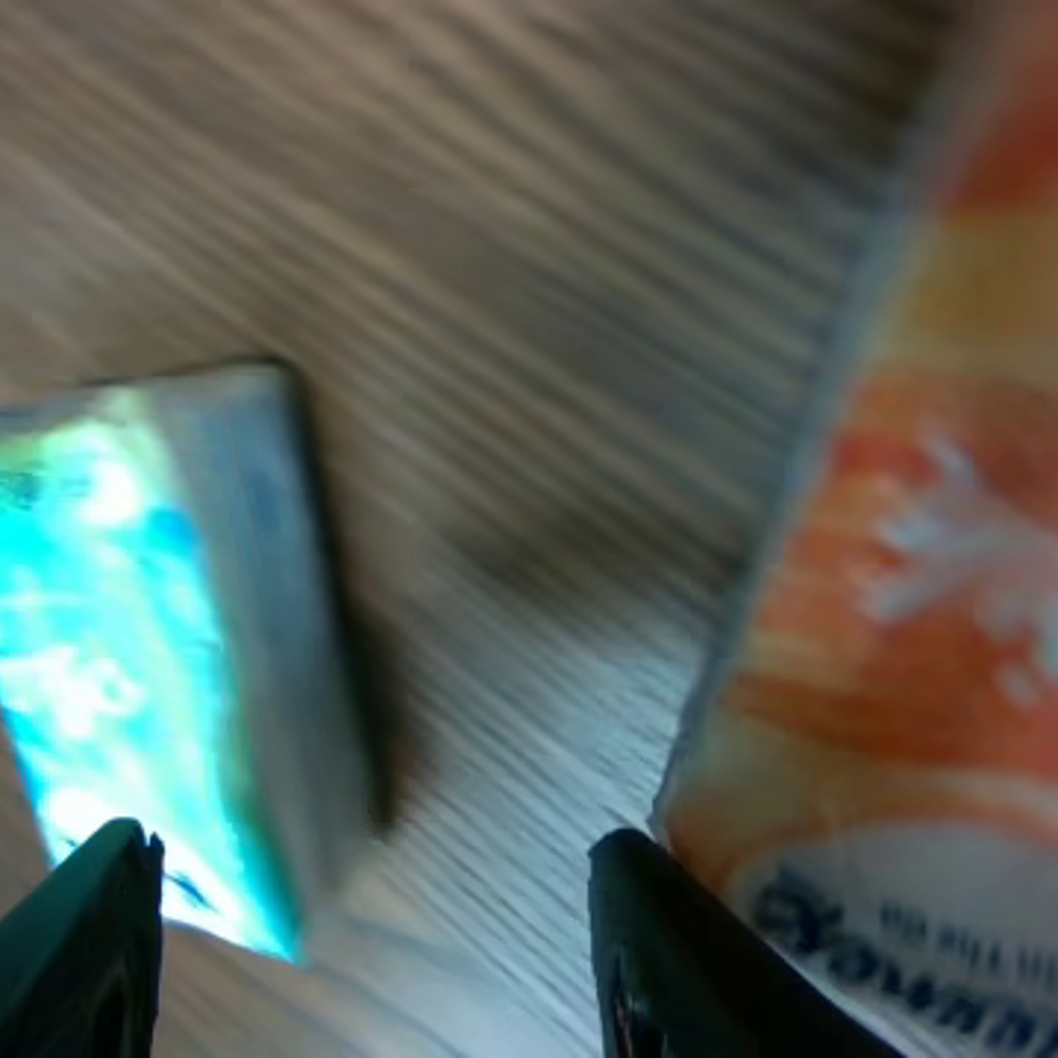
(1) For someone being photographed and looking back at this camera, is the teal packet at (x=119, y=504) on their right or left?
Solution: right
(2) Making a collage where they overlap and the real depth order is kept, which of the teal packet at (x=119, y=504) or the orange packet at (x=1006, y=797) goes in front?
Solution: the orange packet
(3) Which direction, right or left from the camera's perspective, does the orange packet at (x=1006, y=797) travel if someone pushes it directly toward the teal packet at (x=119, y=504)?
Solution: left
